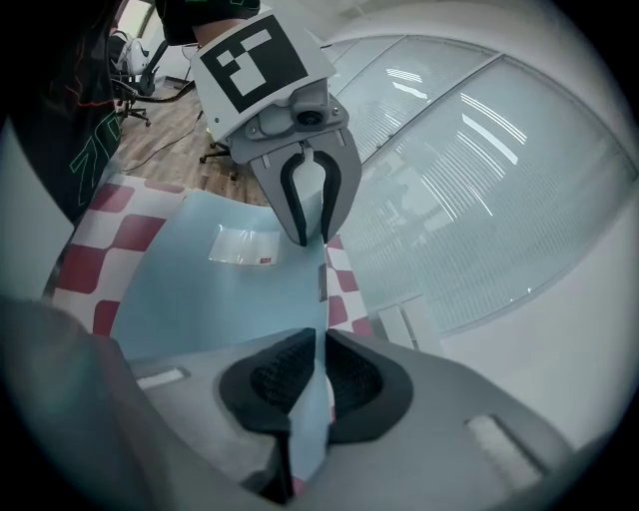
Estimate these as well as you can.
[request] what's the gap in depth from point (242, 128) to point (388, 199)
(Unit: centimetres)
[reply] By about 67.3 centimeters.
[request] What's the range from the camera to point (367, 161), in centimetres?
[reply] Approximately 88.2 centimeters.
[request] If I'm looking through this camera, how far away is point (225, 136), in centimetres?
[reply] 8.7 centimeters.
